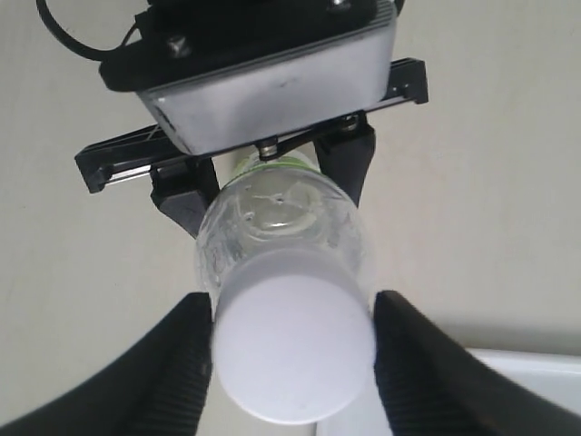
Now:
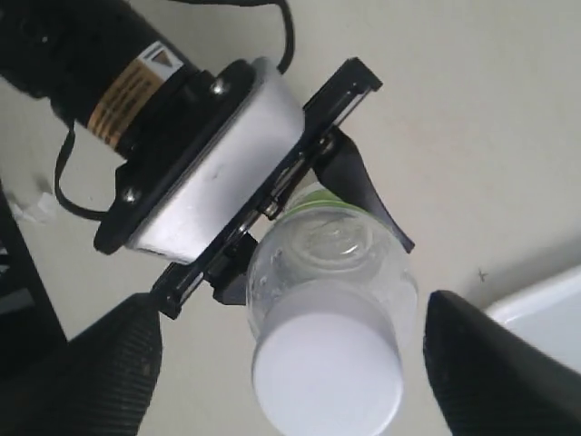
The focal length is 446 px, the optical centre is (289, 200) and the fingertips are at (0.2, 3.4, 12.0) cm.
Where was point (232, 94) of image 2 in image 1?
[348, 15]
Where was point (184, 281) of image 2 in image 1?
[126, 163]
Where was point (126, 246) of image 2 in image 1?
[140, 95]
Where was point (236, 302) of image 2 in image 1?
[170, 214]
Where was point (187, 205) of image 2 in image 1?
[235, 96]
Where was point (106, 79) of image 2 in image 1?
out of view
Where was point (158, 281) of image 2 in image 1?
[99, 145]
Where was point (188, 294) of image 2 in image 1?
[120, 178]
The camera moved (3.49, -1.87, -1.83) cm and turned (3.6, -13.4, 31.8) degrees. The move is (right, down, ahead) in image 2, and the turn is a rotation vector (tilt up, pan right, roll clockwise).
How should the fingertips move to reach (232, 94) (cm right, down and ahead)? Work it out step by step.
In image 1: (348, 15)
Lens distortion: small
Without the rotation = (348, 15) rotated by (-3.6, 13.4, -31.8) degrees = (348, 9)
Disparity in x = 348 − 232 = 116 px
Pixels from centre = 348 − 289 = 59 px
Depth = (focal length × move right − pixels from centre × move ahead) ÷ disparity = (446 × 3.49 − 59 × (-1.83)) ÷ 116 = (1556.54 − (-107.97)) ÷ 116 = 1664.51 ÷ 116 = 14.3 cm
Right of the camera = (x − centre x) × depth ÷ focal length = (232 − 289) × 14.3 ÷ 446 = -1.8 cm
Down from the camera = (y − centre y) × depth ÷ focal length = (94 − 200) × 14.3 ÷ 446 = -3.4 cm
From the fingertips = (right, down, depth) − fingertips = (-1.8, -3.4, 14.3) − (0.2, 3.4, 12.0) = (-2.0, -6.8, 2.3) cm
Would closing now pinch that exact spot? no
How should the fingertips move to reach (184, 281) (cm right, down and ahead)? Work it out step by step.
In image 1: (126, 163)
Lens distortion: small
Without the rotation = (126, 163) rotated by (-3.6, 13.4, -31.8) degrees = (244, 250)
Disparity in x = 244 − 184 = 60 px
Pixels from centre = 244 − 289 = -45 px
Depth = (focal length × move right − pixels from centre × move ahead) ÷ disparity = (446 × 3.49 − (-45) × (-1.83)) ÷ 60 = (1556.54 − 82.35) ÷ 60 = 1474.19 ÷ 60 = 24.6 cm
Right of the camera = (x − centre x) × depth ÷ focal length = (184 − 289) × 24.6 ÷ 446 = -5.8 cm
Down from the camera = (y − centre y) × depth ÷ focal length = (281 − 200) × 24.6 ÷ 446 = 4.5 cm
From the fingertips = (right, down, depth) − fingertips = (-5.8, 4.5, 24.6) − (0.2, 3.4, 12.0) = (-6.0, 1.1, 12.6) cm
Would closing now pinch that exact spot? no
